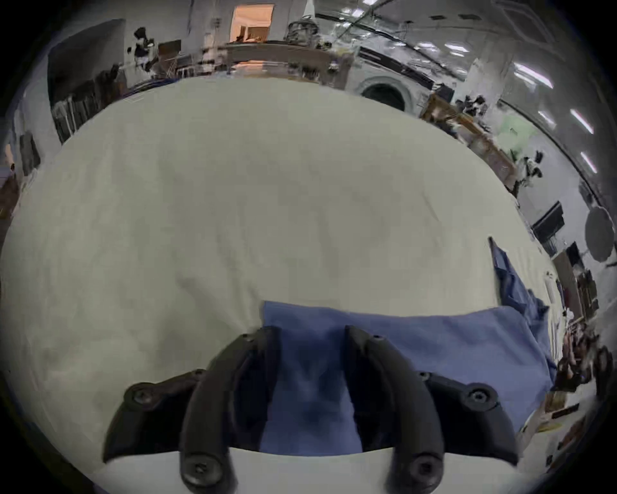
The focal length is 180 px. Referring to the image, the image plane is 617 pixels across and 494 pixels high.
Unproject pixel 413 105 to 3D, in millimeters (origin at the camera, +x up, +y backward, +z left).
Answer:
(1025, -914, -757)

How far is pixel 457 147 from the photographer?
55.9cm

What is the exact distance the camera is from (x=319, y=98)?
374mm

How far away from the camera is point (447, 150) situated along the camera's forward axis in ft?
1.435

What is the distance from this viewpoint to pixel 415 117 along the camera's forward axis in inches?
24.56

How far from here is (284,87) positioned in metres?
0.392

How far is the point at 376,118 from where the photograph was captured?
1.276ft

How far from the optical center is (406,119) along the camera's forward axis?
514mm

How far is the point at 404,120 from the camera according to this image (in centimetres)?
49.5

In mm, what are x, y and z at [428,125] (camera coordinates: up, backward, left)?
(571, -610, -560)

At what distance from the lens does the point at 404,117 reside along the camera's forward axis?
0.533 m
